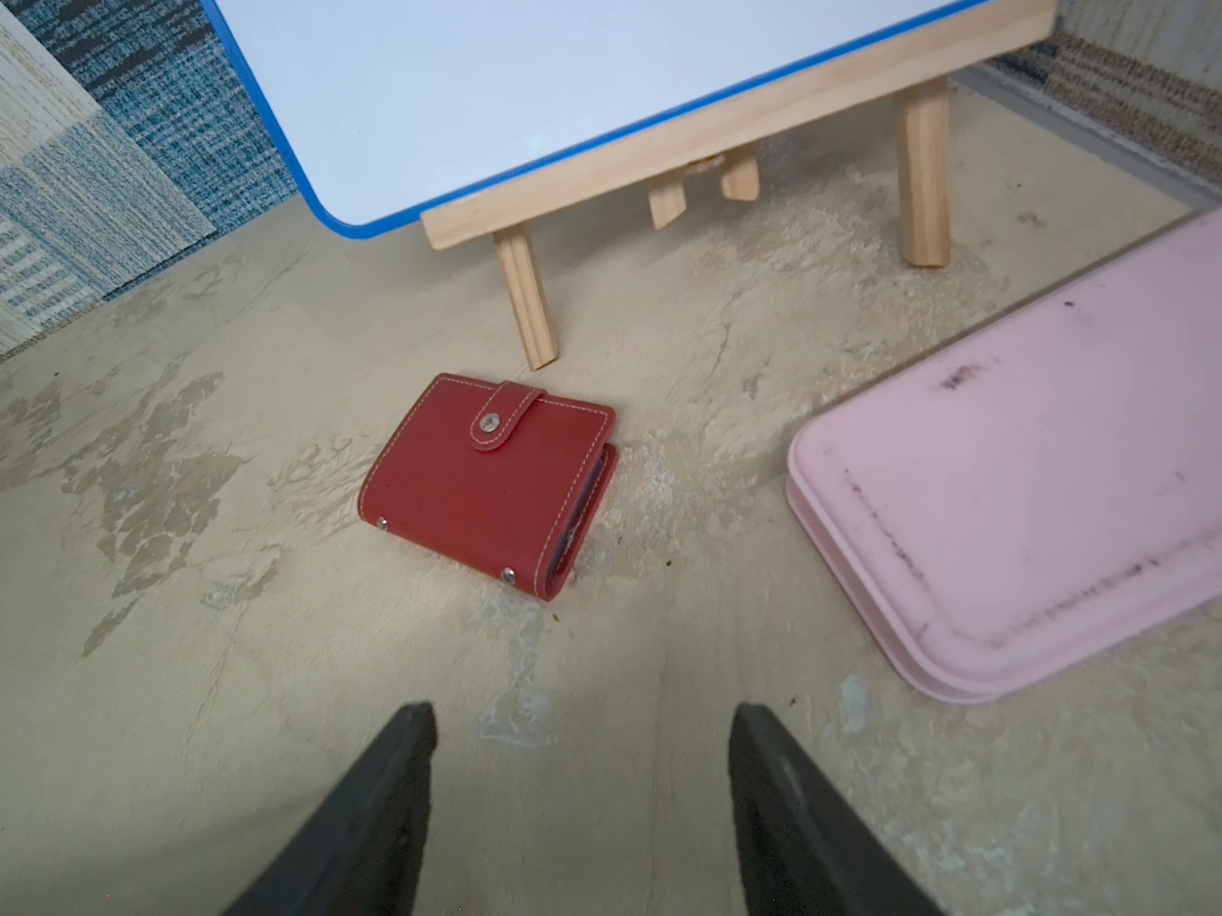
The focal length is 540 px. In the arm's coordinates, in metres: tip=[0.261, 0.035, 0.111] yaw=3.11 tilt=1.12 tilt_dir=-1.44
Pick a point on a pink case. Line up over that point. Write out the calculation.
Pink case: pixel (1107, 460)
Going straight down, the gripper lands at: (682, 791)
Offset right in the picture ~ 0.134 m
Offset up in the picture ~ 0.070 m
Picture right, in the arm's axes = (cos(yaw), sin(yaw)) = (cos(3.11), sin(3.11)) = (-1.000, 0.032)
Picture up, in the arm's axes = (-sin(yaw), cos(yaw)) = (-0.032, -1.000)
Move = offset right * picture right + offset up * picture up = 0.134 * (-1.000, 0.032) + 0.070 * (-0.032, -1.000) = (-0.136, -0.066) m
Target = tip + move = (0.261, 0.035) + (-0.136, -0.066) = (0.125, -0.031) m
Length of the move = sqrt((-0.136)**2 + (-0.066)**2) = 0.151 m
Lined up before moving (within 0.02 m)? 0.151 >= 0.02, so no
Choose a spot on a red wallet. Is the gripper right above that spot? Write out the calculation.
Red wallet: pixel (491, 469)
Going straight down, the gripper lands at: (682, 791)
Offset right in the picture ~ -0.069 m
Offset up in the picture ~ 0.111 m
Picture right, in the arm's axes = (cos(yaw), sin(yaw)) = (cos(3.11), sin(3.11)) = (-1.000, 0.032)
Picture up, in the arm's axes = (-sin(yaw), cos(yaw)) = (-0.032, -1.000)
Move = offset right * picture right + offset up * picture up = -0.069 * (-1.000, 0.032) + 0.111 * (-0.032, -1.000) = (0.065, -0.113) m
Target = tip + move = (0.261, 0.035) + (0.065, -0.113) = (0.326, -0.078) m
Length of the move = sqrt(0.065**2 + (-0.113)**2) = 0.130 m
Lined up (within 0.02 m)? 0.130 >= 0.02, so no
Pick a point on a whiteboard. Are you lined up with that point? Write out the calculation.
Whiteboard: pixel (427, 78)
Going straight down, the gripper lands at: (682, 791)
Offset right in the picture ~ -0.054 m
Offset up in the picture ~ 0.208 m
Picture right, in the arm's axes = (cos(yaw), sin(yaw)) = (cos(3.11), sin(3.11)) = (-1.000, 0.032)
Picture up, in the arm's axes = (-sin(yaw), cos(yaw)) = (-0.032, -1.000)
Move = offset right * picture right + offset up * picture up = -0.054 * (-1.000, 0.032) + 0.208 * (-0.032, -1.000) = (0.047, -0.210) m
Target = tip + move = (0.261, 0.035) + (0.047, -0.210) = (0.308, -0.175) m
Length of the move = sqrt(0.047**2 + (-0.210)**2) = 0.215 m
Lined up (within 0.02 m)? 0.215 >= 0.02, so no
